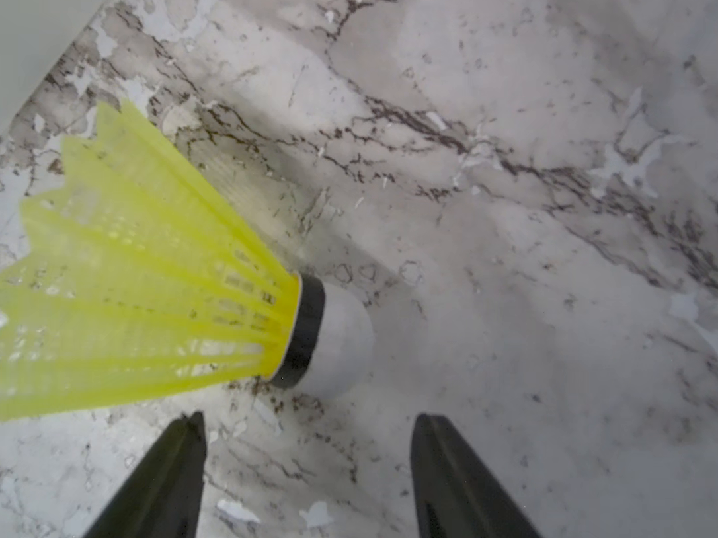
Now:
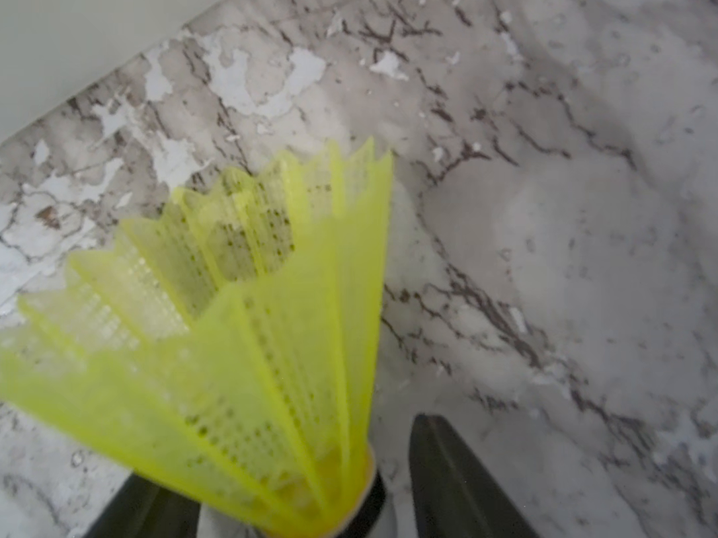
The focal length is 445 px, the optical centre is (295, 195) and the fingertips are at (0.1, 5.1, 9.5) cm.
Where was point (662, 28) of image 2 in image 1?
out of view
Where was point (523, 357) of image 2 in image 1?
[451, 148]
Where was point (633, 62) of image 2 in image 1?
out of view
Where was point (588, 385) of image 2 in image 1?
[514, 153]
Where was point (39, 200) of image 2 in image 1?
[47, 157]
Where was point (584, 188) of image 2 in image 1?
out of view
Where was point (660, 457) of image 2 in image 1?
[599, 191]
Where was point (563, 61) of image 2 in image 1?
out of view
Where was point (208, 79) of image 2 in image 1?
[140, 26]
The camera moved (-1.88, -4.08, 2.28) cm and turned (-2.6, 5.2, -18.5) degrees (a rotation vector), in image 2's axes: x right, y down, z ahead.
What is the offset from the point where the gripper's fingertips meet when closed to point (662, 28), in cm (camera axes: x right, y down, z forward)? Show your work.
Match in image 1: out of view, so can't triangulate
Depth ≈ 10.6 cm
Right of the camera ≈ 8.8 cm
Down from the camera ≈ -3.7 cm
From the fingertips = (right, down, depth) - fingertips = (8.8, -3.7, 10.6) - (0.1, 5.1, 9.5) = (8.7, -8.8, 1.1) cm
Between the fingers? no
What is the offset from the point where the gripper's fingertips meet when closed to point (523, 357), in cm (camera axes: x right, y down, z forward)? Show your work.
Match in image 1: (451, 148)
Lens distortion: small
Corrected for the turn = (451, 148) rotated by (2.6, -5.2, 18.5) degrees = (418, 174)
Parallax in y = 174 - 357 = -183 px
Pixels from centre = 174 - 195 = -21 px
Depth = (focal length * move down - pixels from centre * move ahead) / parallax = (445 * (-4.08) - (-21) * 2.28) / (-183) = (-1815.6 - (-47.88)) / (-183) = -1767.72 / (-183) = 9.7 cm
Right of the camera ≈ 5.0 cm
Down from the camera ≈ 3.3 cm
From the fingertips = (right, down, depth) - fingertips = (5.0, 3.3, 9.7) - (0.1, 5.1, 9.5) = (4.9, -1.8, 0.2) cm
Between the fingers? maybe
